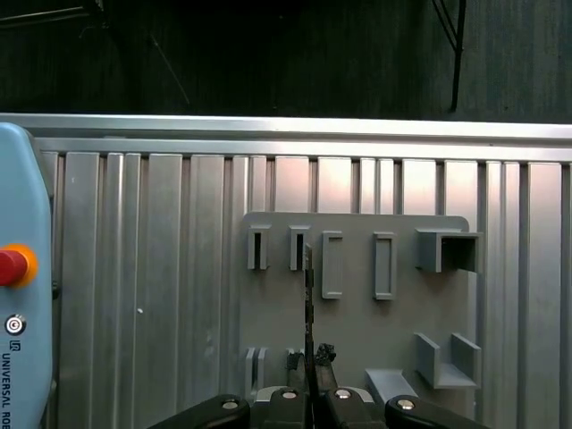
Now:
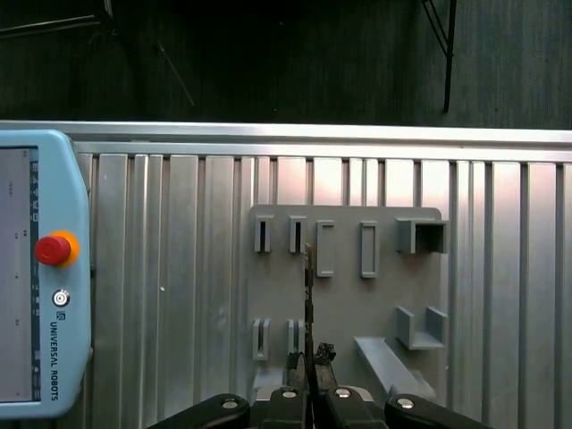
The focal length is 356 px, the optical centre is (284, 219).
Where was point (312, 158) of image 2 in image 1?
[316, 158]
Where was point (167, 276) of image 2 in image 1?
[145, 296]
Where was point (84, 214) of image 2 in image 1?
[44, 224]
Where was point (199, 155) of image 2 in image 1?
[183, 154]
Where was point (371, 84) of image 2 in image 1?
[375, 81]
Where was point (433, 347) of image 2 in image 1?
[461, 385]
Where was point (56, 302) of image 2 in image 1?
[10, 329]
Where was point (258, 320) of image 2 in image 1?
[252, 350]
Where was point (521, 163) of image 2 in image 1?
[562, 163]
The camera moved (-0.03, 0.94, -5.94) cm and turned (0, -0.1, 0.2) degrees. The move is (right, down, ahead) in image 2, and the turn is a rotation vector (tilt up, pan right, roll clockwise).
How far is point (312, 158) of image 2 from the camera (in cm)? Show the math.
Match in image 1: (316, 158)
Lens distortion: small
Without the rotation = (316, 158) rotated by (0, 0.1, -0.2) degrees = (316, 158)
Shift in x = 316 − 312 = 4 px, too small to triangulate
Depth by eye ≈ 39.3 cm
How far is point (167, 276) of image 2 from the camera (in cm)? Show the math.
Match in image 1: (145, 296)
Lens distortion: small
Without the rotation = (145, 296) rotated by (0, 0.1, -0.2) degrees = (146, 296)
Shift in x = 146 − 167 = -21 px
Pixels from centre = 146 − 284 = -138 px
Depth = (focal length × move right − pixels from centre × move ahead) ÷ shift = (356 × (-0.03) − (-138) × (-5.94)) ÷ (-21) = (-10.68 − 819.72) ÷ (-21) = -830.4 ÷ (-21) = 39.5 cm
